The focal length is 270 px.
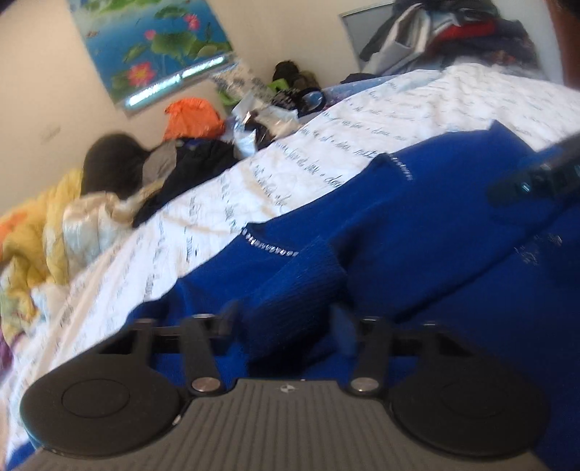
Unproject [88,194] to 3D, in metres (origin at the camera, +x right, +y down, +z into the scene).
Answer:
(-0.561, -0.138, 0.615)

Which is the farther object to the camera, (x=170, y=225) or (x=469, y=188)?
(x=170, y=225)

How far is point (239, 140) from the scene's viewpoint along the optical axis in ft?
2.116

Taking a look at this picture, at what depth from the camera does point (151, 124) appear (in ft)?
5.754

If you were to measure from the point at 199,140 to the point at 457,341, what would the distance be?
106.9cm

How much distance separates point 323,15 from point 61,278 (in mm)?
2600

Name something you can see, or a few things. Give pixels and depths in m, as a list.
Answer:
- ribbed blue cuff (301, 286): 0.145 m

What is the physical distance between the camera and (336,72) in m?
2.156

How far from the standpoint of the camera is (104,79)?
138.9 centimetres

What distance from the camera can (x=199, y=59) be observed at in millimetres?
1862

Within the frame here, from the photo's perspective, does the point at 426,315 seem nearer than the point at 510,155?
Yes

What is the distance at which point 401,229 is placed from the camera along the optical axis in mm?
194

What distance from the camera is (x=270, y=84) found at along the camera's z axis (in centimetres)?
220.7

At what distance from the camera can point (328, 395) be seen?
57 mm

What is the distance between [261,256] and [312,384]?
186 mm

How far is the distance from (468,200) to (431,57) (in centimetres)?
152.9

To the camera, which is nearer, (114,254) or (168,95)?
(114,254)

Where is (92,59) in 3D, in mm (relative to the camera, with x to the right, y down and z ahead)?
(-1439, -1361, 1263)
